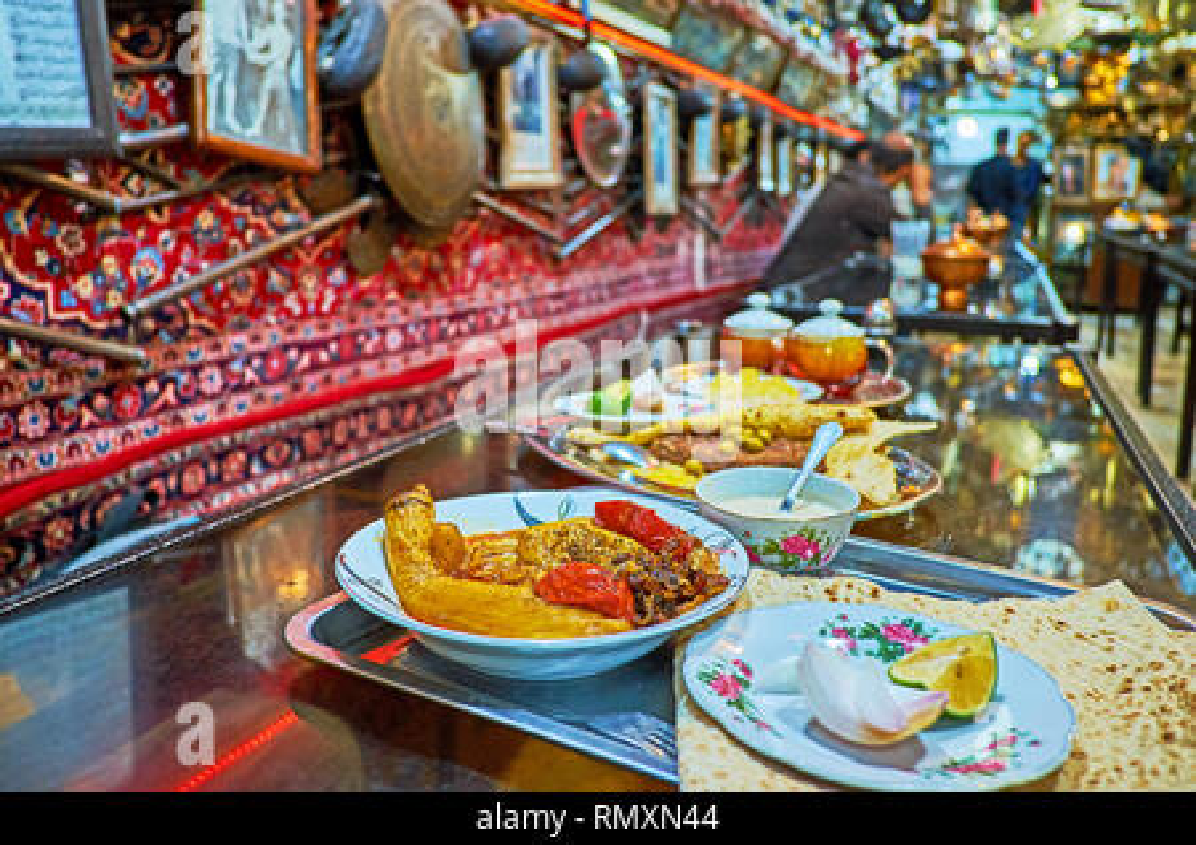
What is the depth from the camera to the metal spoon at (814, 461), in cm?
94.6
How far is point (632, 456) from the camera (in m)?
1.232
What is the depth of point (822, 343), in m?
1.615
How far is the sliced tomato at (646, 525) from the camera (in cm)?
83.9
